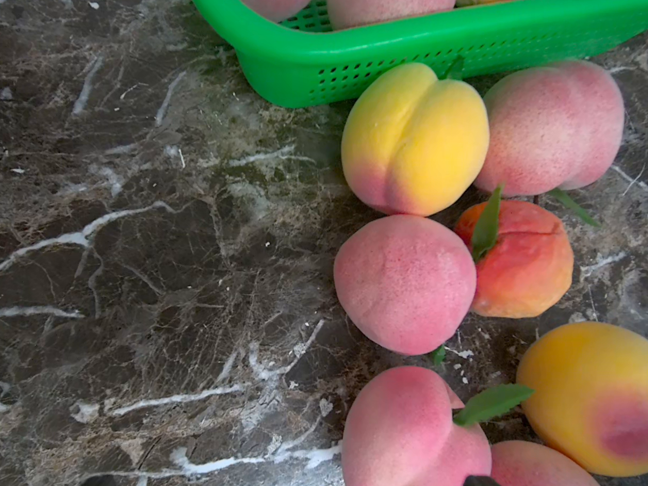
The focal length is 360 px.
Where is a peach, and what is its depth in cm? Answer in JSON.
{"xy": [606, 412], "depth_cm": 18.8}
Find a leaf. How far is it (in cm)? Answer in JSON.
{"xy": [496, 401], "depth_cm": 18.1}
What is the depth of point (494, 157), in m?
0.22
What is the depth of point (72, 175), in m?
0.24
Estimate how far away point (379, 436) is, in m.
0.18
